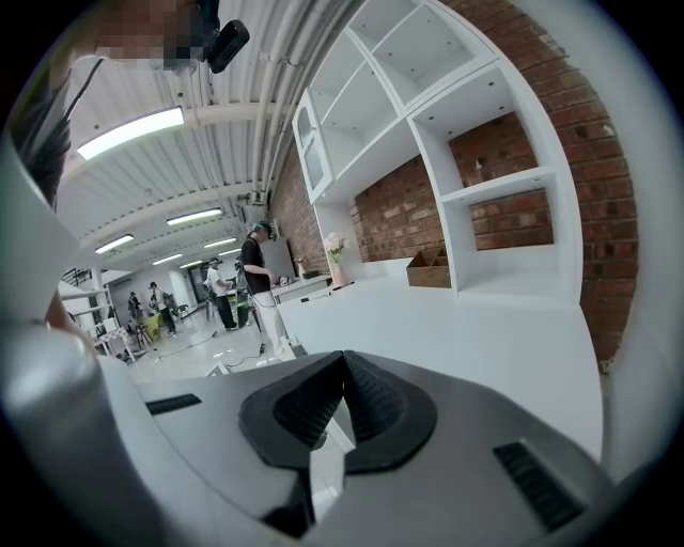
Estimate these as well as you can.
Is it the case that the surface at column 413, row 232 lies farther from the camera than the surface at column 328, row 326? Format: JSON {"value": true}
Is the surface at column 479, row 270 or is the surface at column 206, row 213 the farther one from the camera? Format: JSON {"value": "surface at column 206, row 213"}
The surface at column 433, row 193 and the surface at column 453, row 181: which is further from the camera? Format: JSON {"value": "surface at column 433, row 193"}
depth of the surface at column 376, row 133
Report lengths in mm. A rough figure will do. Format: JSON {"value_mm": 663}
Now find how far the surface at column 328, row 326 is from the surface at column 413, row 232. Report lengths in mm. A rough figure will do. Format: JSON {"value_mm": 626}
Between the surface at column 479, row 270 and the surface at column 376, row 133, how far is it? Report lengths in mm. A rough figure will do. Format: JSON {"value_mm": 786}
